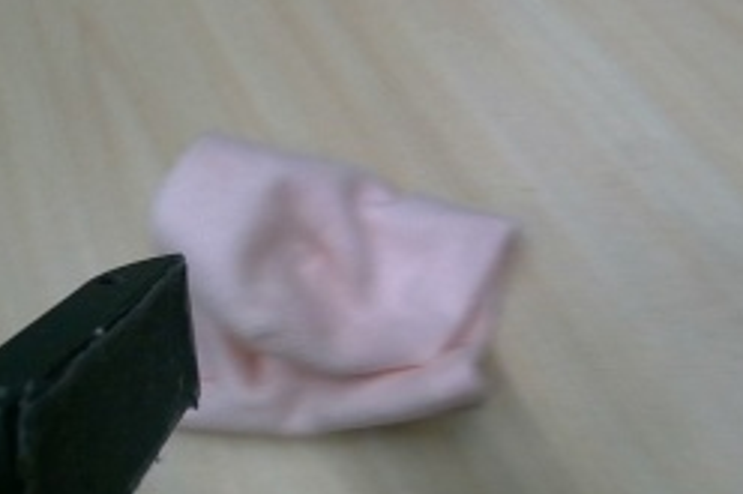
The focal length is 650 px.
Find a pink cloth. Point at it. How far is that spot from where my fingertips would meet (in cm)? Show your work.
Where the fingertips would meet: pixel (487, 277), depth ~ 11.2 cm
Pink cloth: pixel (346, 273), depth ~ 16.2 cm
Ahead = object depth - fingertip depth = 16.2 - 11.2 = 5.0 cm
Right of the fingertips ~ -3.1 cm
Down from the fingertips ~ 0.2 cm
Total distance = sqrt(ahead**2 + right**2 + down**2) = sqrt(5.0**2 + (-3.1)**2 + 0.2**2) = 5.9 cm
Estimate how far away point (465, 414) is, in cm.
16.4
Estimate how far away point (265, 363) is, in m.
0.156
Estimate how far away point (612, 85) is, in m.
0.202
